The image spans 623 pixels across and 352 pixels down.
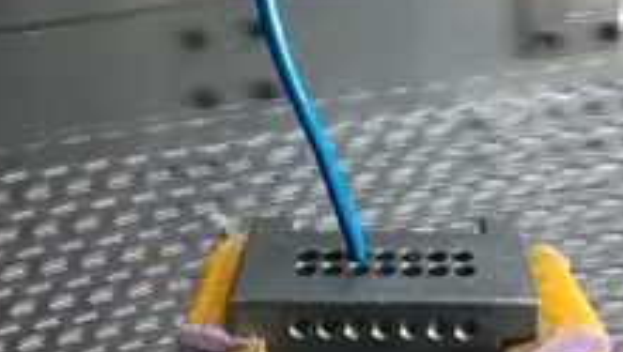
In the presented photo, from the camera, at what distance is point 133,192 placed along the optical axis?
43.6cm

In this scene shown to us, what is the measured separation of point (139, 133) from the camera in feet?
1.398

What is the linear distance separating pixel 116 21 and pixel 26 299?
154 mm

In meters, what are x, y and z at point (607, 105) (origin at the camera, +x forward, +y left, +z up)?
(0.421, -0.150, 0.036)

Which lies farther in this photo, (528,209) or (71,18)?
(528,209)

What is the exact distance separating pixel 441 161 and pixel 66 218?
0.629ft

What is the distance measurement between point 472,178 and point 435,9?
0.090 metres

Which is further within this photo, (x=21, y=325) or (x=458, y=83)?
(x=21, y=325)

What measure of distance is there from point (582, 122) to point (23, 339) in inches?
12.22

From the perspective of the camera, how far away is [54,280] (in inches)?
17.74

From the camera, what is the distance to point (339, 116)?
0.423 meters

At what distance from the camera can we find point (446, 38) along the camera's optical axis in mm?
411

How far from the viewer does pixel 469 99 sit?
42.1 cm

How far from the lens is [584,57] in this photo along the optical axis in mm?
413

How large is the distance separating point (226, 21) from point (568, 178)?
7.54 inches

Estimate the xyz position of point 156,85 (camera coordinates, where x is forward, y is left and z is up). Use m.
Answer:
(0.419, 0.075, 0.044)

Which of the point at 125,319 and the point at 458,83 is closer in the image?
the point at 458,83

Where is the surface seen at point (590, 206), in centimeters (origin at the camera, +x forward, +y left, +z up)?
(43.9, -14.7, -1.6)

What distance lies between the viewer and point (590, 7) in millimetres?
403

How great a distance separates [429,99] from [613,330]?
168 millimetres

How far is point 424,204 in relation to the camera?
43.8cm
